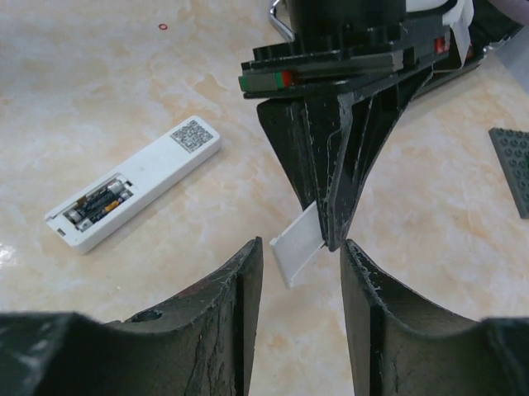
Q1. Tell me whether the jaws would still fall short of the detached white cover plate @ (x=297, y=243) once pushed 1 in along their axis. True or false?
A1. false

